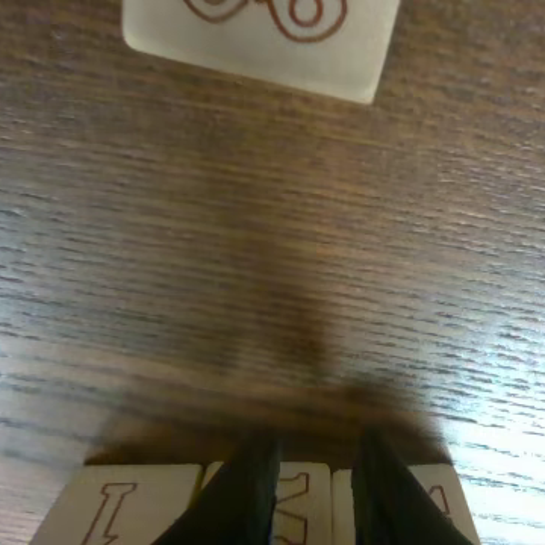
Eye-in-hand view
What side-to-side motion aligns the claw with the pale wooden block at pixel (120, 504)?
4.1 cm to the left
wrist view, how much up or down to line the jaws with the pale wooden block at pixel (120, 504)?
1.8 cm down
